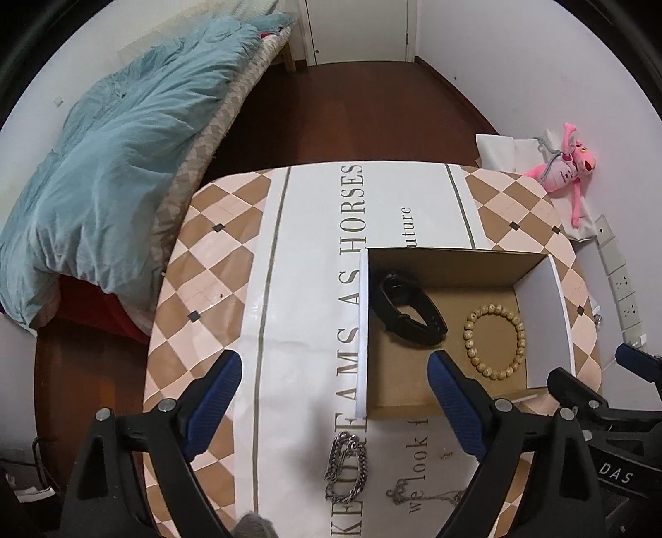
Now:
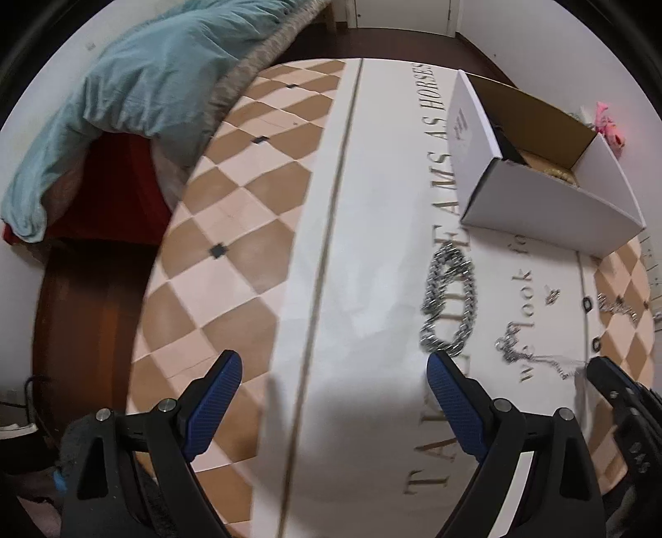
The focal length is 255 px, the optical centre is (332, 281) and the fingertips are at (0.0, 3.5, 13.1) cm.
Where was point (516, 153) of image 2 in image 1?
[429, 317]
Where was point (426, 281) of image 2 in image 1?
[329, 458]
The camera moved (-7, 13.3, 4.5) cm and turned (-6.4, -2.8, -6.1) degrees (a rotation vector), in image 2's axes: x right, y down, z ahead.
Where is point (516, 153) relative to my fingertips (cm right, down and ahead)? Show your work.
In image 1: (429, 317)
Lens distortion: too large to triangulate
Depth by eye ≈ 16.7 cm
Right of the camera ≈ 17.1 cm
Down from the camera ≈ -11.9 cm
Offset = (right, down, depth) - fingertips = (17.1, -11.9, 16.7) - (0.0, 3.5, 13.1) = (17.1, -15.4, 3.6) cm
Would closing now pinch that exact spot? no
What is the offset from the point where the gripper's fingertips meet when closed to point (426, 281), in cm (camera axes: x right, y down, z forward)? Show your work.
In image 1: (329, 458)
Lens distortion: too large to triangulate
Depth by eye ≈ 15.5 cm
Right of the camera ≈ 6.0 cm
Down from the camera ≈ 0.0 cm
Offset = (right, down, depth) - fingertips = (6.0, 0.0, 15.5) - (0.0, 3.5, 13.1) = (6.0, -3.5, 2.4) cm
Would closing now pinch that exact spot? no
